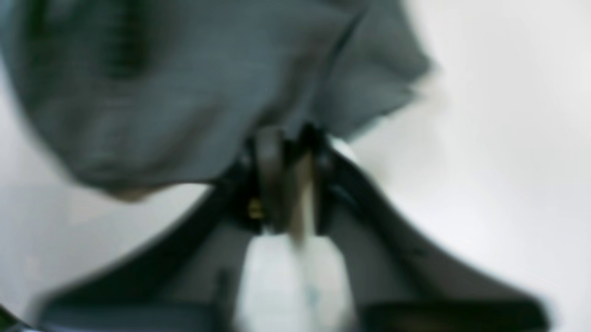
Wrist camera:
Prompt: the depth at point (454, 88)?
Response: 10.3 cm.

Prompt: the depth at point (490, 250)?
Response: 11.1 cm.

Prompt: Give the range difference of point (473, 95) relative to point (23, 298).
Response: -3.0 cm.

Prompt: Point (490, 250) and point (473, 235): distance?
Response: 1.0 cm.

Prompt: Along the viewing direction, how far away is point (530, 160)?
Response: 10.5 cm.

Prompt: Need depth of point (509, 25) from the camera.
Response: 9.9 cm.

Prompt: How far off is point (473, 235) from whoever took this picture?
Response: 11.1 cm.

